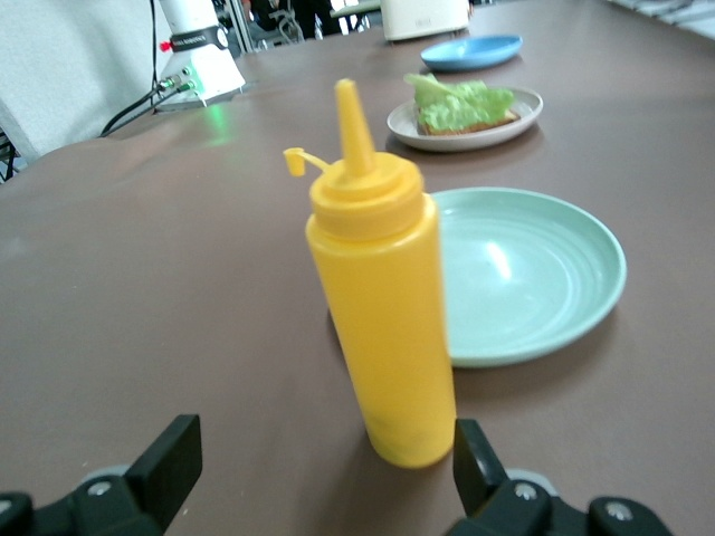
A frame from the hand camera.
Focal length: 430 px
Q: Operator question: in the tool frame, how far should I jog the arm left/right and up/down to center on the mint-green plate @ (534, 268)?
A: Right by 5.5 inches / up by 1.7 inches.
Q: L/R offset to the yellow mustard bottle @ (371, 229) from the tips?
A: Right by 0.6 inches.
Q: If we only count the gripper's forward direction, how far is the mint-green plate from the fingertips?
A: 6.1 inches.
